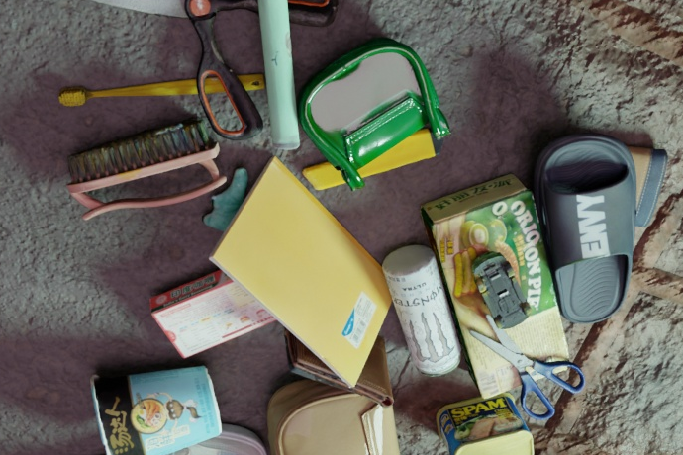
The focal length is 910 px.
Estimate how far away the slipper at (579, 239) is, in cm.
98.2
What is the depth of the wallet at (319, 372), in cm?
98.9
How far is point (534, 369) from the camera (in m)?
1.03
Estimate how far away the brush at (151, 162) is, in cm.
86.8
